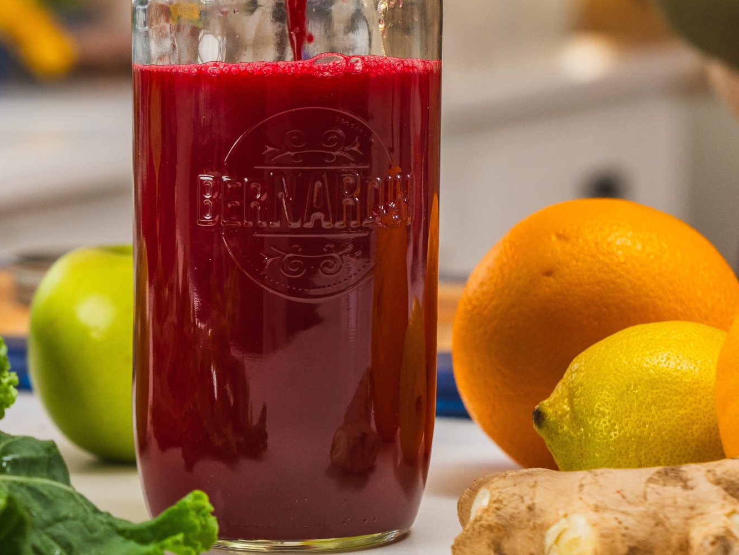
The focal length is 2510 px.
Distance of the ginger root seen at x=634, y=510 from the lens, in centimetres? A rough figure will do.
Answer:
62 cm
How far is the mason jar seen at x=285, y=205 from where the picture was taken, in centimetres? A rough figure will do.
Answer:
68 cm
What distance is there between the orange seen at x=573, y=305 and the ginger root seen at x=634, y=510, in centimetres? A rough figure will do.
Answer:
12 cm
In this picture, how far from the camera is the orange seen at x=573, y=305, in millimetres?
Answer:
733 mm
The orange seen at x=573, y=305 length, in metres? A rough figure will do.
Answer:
0.08 m
